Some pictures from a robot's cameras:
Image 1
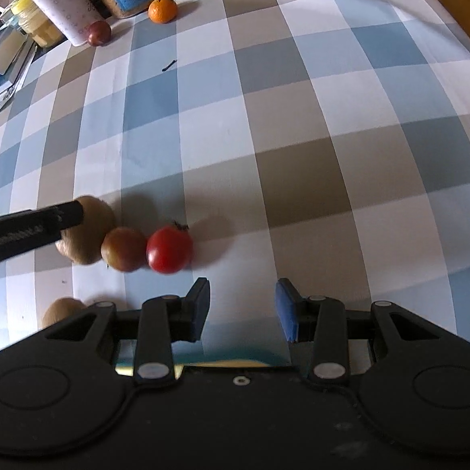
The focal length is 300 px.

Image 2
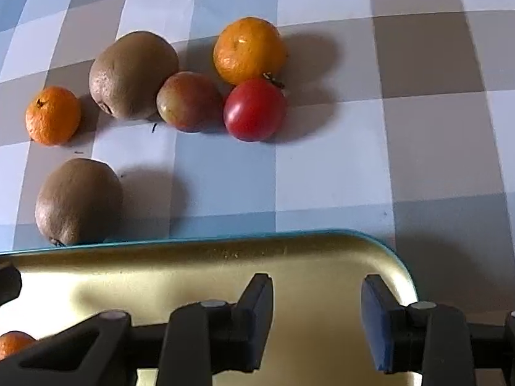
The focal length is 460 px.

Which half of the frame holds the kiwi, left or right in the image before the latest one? left
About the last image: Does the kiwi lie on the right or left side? left
